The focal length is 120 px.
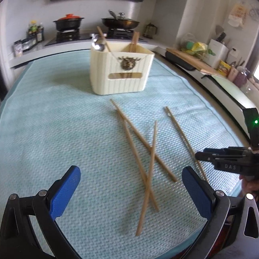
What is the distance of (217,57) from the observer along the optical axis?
681 mm

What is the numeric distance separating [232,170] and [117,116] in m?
0.258

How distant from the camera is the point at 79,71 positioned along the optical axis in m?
0.416

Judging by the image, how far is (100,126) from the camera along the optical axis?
0.855 ft

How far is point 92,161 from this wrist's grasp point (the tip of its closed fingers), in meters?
0.104

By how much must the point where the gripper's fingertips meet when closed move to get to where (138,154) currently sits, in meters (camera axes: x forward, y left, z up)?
(0.095, -0.015, -0.009)

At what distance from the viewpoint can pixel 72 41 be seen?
0.590m

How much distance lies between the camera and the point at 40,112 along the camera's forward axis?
0.259 meters

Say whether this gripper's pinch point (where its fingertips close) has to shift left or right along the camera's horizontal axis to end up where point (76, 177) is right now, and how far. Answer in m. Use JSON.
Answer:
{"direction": "left", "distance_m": 0.051}

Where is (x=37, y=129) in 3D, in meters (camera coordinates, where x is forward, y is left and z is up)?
(0.225, 0.212, 0.001)

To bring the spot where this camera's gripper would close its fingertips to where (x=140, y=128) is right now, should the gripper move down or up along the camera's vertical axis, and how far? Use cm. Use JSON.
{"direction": "up", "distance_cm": 3.9}

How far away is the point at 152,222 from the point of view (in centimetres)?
15.0

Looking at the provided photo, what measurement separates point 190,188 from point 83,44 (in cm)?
81.5

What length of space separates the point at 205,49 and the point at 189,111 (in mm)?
817

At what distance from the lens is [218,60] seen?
2.287 feet

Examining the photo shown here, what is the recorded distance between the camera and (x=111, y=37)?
0.727 metres

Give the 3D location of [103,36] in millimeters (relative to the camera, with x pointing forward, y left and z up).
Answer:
(289, 81, 282)

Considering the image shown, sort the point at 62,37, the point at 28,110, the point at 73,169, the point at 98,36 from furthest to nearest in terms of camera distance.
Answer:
the point at 62,37 > the point at 98,36 > the point at 28,110 > the point at 73,169

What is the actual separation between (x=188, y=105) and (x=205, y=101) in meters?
0.127

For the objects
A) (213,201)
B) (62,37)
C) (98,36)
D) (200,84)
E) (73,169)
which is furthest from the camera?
(62,37)

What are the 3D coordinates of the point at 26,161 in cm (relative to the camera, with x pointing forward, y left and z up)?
(17.4, 20.4, -6.1)

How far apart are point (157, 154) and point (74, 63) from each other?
1.696 feet

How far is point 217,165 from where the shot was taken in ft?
0.507

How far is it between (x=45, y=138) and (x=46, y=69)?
0.416m

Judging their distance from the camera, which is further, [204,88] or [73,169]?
[204,88]

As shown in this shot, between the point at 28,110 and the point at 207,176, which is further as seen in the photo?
the point at 28,110

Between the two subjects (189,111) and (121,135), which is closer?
(121,135)
